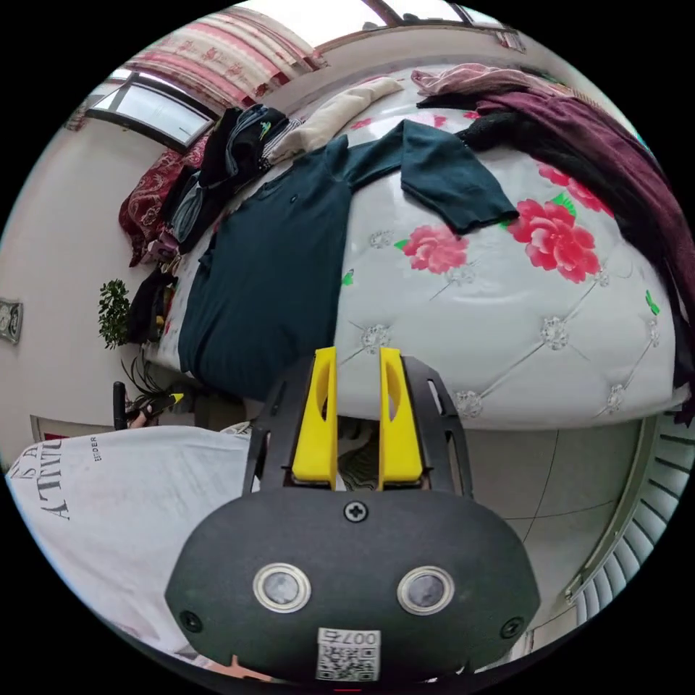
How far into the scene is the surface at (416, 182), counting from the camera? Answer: 254 mm.
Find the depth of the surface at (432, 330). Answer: 224 mm.
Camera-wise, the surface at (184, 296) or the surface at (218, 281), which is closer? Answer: The surface at (218, 281).
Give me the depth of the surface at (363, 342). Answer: 263 mm.
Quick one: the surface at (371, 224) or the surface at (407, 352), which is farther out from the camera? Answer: The surface at (371, 224).
